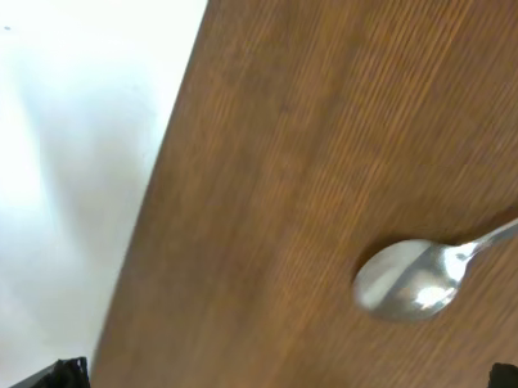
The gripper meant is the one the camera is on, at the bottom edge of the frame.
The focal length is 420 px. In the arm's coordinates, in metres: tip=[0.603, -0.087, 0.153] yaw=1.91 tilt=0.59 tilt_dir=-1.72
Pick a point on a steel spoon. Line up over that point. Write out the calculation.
Steel spoon: pixel (410, 276)
Spot straight below the gripper: (424, 257)
Gap right in the image ≈ -0.006 m
Gap up in the image ≈ -0.012 m
Image right, in the arm's axes = (cos(yaw), sin(yaw)) = (cos(1.91), sin(1.91)) = (-0.333, 0.943)
Image up, in the arm's axes = (-sin(yaw), cos(yaw)) = (-0.943, -0.333)
Move = gap right × image right + gap up × image up = -0.006 × (-0.333, 0.943) + (-0.012) × (-0.943, -0.333) = (0.013, -0.002) m
Goal = tip + move = (0.603, -0.087) + (0.013, -0.002) = (0.616, -0.089) m
Length of the move = √(0.013² + (-0.002)²) = 0.013 m
Already lined up (within 0.02 m)? 0.013 < 0.02, so yes
